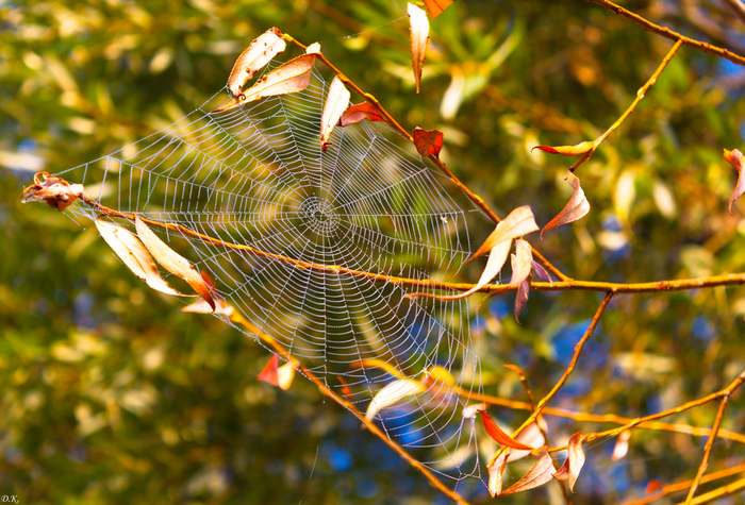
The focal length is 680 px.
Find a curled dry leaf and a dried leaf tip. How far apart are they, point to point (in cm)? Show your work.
Curled dry leaf: pixel (277, 82), depth ≈ 37.8 cm
Dried leaf tip: pixel (52, 191), depth ≈ 35.2 cm
Difference across the image ≈ 12.9 cm
Depth difference = 37.8 − 35.2 = 2.6 cm
Distance = √(difference across the image² + depth difference²) = √(12.9² + 2.6²) = 13.2 cm
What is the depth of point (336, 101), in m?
0.37
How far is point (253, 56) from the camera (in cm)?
37.8
